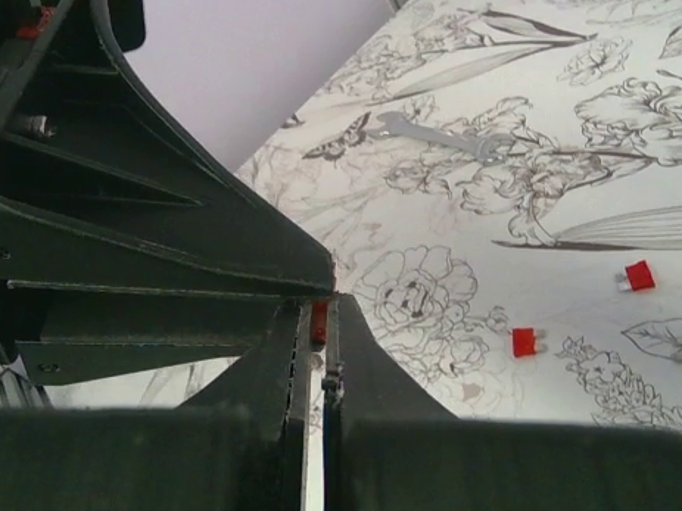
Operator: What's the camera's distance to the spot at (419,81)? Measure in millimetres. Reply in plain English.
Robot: About 632 mm.
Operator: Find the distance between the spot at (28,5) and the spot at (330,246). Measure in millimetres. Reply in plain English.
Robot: Around 367 mm, point to point.
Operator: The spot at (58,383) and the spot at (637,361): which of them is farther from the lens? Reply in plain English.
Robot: The farther one is the spot at (637,361).
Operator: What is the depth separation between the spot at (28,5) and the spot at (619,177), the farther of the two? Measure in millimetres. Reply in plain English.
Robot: 237 mm, approximately.
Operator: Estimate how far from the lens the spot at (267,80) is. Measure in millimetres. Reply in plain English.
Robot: That's 757 mm.
